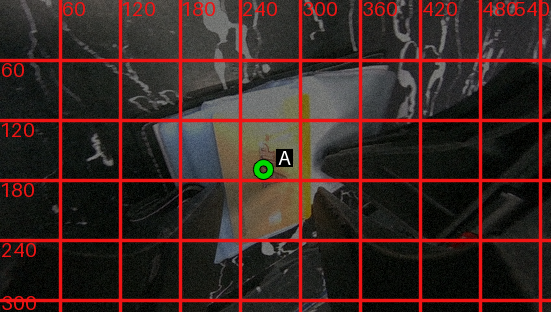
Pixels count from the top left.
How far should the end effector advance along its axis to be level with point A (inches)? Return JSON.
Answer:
{"answer_in": 0.6}
